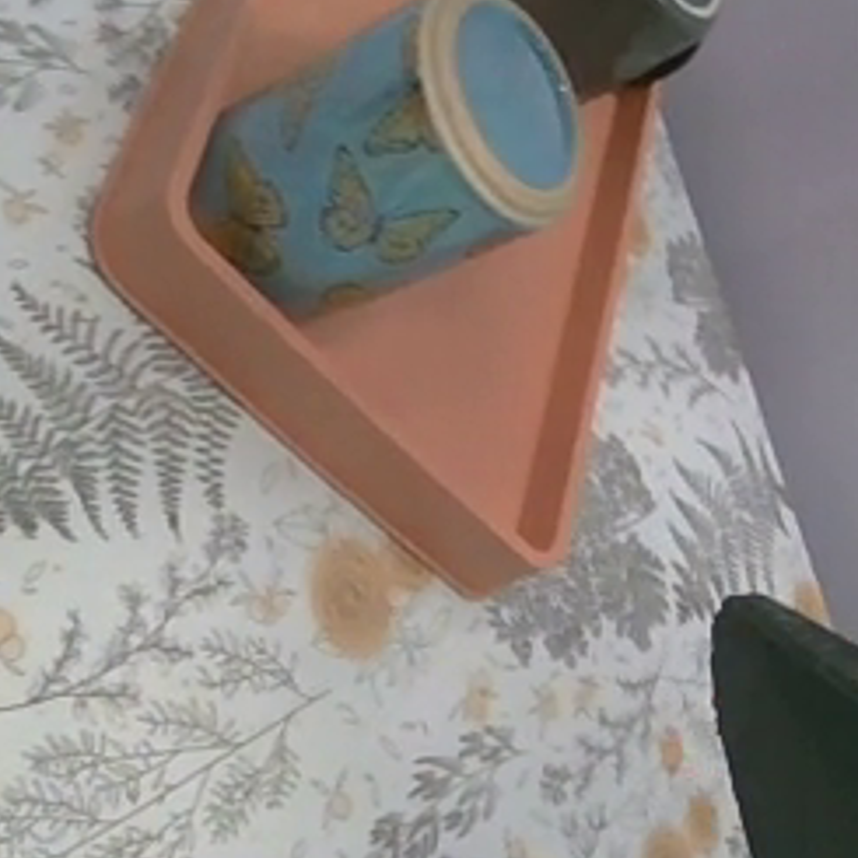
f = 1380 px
<question>What is the length of the blue butterfly cup at (411,152) at its widest or tallest, whichever is longer?</question>
<answer>Approximately 13 cm</answer>
<question>Does the blue butterfly cup at (411,152) stretch wider than 5.2 cm? True or false?</question>
<answer>True</answer>
